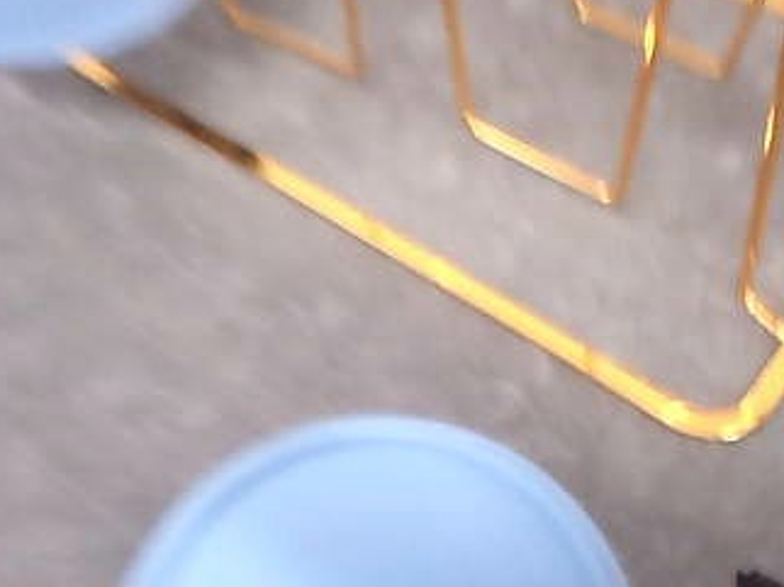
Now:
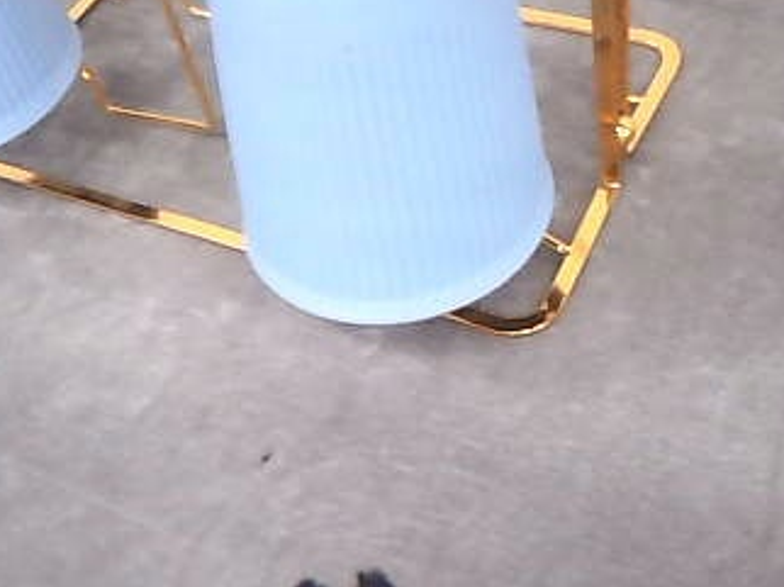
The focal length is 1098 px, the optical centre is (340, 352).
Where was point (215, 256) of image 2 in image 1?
[328, 239]
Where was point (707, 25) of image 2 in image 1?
out of view
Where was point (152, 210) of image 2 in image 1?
[262, 162]
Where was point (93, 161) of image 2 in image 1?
[202, 82]
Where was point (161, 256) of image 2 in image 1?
[263, 224]
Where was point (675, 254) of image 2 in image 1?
out of view
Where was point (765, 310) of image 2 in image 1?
out of view
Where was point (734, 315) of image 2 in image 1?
out of view
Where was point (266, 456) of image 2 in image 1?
hidden
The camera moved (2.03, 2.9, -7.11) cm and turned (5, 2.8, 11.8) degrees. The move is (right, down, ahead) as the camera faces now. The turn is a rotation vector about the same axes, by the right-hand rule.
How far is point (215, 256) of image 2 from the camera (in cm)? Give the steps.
Same point in image 1: (328, 239)
Lens distortion: small
Without the rotation = (328, 239) rotated by (-5, -2.8, -11.8) degrees = (262, 345)
Parallax in y = 345 - 256 = 89 px
Pixels from centre = 345 - 352 = -7 px
Depth = (focal length × move down - pixels from centre × move ahead) / parallax = (1098 × 2.9 - (-7) × (-7.11)) / 89 = (3184.2 - 49.77) / 89 = 3134.43 / 89 = 35.2 cm
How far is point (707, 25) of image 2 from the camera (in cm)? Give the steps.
Same point in image 1: out of view, so can't triangulate
Depth by eye ≈ 36.6 cm
